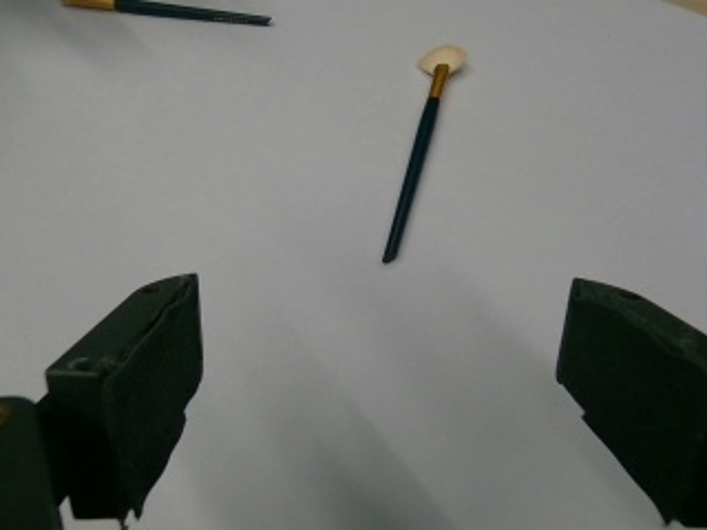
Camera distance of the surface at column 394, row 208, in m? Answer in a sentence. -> The surface at column 394, row 208 has a depth from the camera of 0.209 m.
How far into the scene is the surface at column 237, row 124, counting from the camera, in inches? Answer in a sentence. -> Measured from the camera, the surface at column 237, row 124 is 9.6 in away.
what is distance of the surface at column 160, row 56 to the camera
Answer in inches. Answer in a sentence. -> The surface at column 160, row 56 is at a depth of 11.3 in.
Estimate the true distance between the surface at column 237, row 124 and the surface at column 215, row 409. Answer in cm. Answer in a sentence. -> A string stretched from the surface at column 237, row 124 to the surface at column 215, row 409 would measure 15.1 cm.
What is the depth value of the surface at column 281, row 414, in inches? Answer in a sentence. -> The estimated depth of the surface at column 281, row 414 from the camera is 6.0 in.
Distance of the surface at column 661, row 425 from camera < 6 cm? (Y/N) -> N
